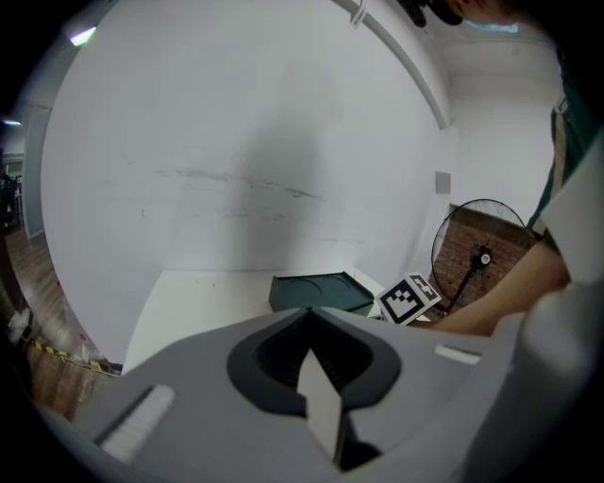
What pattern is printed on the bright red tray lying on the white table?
The tray on the table is dark green, not bright red.

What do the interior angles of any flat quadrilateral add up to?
The interior angles of a flat quadrilateral add up to 360 degrees.

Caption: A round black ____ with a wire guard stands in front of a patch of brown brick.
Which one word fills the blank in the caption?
fan

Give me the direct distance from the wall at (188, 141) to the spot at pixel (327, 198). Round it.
46 centimeters

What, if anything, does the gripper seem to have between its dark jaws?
It seems to have a thin, pale, flat piece with a pointed tip between its jaws.

